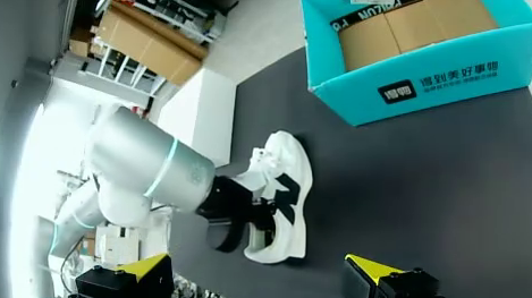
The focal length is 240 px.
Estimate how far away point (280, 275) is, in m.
0.51
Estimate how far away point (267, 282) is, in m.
0.53
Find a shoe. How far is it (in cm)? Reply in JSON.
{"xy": [278, 176], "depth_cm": 48.1}
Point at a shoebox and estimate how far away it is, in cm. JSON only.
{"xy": [442, 34], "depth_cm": 31.3}
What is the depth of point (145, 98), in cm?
473.2
